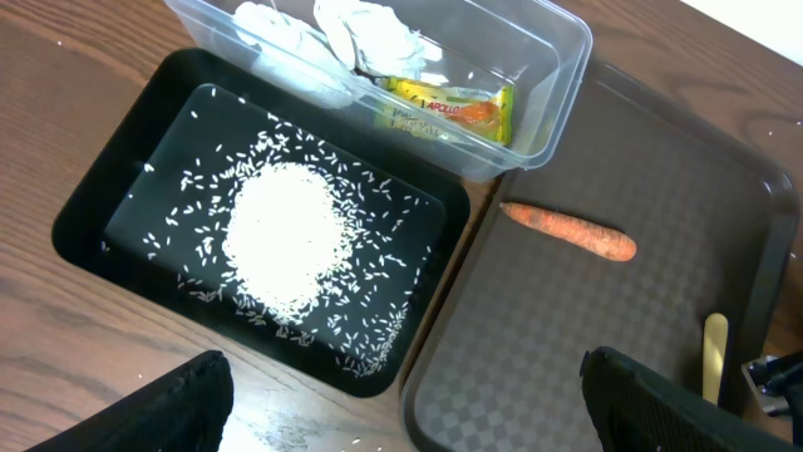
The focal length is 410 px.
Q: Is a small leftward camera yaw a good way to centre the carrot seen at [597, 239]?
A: no
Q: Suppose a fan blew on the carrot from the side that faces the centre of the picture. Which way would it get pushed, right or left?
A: right
